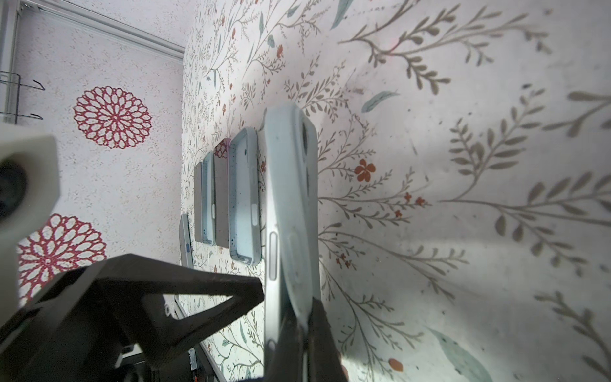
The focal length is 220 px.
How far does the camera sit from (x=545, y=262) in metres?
0.07

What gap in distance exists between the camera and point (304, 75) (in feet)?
0.61

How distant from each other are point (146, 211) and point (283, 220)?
745mm

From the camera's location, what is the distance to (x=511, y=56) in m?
0.08

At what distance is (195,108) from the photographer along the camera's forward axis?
529mm

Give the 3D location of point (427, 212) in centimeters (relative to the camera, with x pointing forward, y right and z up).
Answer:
(10.6, 5.9, -1.0)

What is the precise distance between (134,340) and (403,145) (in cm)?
17.6

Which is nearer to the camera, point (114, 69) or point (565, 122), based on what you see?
point (565, 122)

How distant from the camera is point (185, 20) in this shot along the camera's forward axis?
0.62 metres

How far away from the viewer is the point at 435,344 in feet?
0.34

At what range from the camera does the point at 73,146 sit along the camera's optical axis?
57.5cm

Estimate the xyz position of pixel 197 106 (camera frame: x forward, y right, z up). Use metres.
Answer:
(0.513, -0.252, 0.185)

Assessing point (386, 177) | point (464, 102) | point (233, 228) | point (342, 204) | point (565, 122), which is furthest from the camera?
point (233, 228)

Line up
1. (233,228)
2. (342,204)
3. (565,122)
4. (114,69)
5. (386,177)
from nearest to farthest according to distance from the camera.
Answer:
1. (565,122)
2. (386,177)
3. (342,204)
4. (233,228)
5. (114,69)

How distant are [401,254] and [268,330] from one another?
74 millimetres

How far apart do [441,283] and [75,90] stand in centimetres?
88.0

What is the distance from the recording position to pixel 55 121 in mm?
559

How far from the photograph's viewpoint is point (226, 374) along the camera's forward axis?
1.048 ft

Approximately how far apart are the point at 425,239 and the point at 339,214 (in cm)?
5.7

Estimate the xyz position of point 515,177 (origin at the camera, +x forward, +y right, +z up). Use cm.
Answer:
(8.2, 7.9, 0.5)

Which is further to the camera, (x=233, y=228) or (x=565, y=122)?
(x=233, y=228)

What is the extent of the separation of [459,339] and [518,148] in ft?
0.25

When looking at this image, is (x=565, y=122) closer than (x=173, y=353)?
Yes
